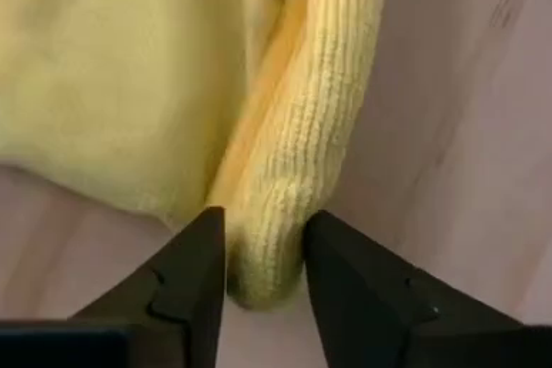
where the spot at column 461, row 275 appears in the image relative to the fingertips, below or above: Below.
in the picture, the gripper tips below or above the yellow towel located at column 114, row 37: Below.
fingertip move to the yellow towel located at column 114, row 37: 3.9 cm left; 4.2 cm up; 2.1 cm forward.
